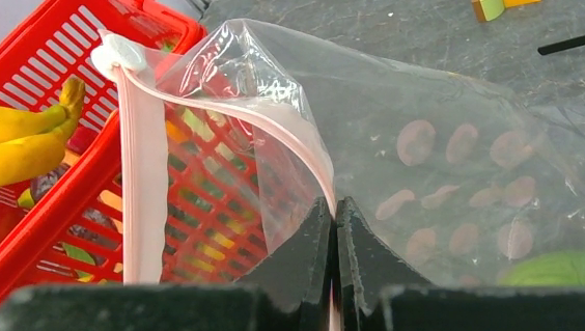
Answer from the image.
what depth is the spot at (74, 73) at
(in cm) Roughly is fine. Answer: 67 cm
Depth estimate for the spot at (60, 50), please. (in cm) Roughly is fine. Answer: 66 cm
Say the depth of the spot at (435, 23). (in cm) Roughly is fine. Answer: 53 cm
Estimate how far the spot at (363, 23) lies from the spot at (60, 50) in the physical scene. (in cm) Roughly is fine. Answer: 43 cm
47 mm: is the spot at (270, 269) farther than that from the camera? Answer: Yes
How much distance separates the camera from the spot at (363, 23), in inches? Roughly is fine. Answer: 24 in
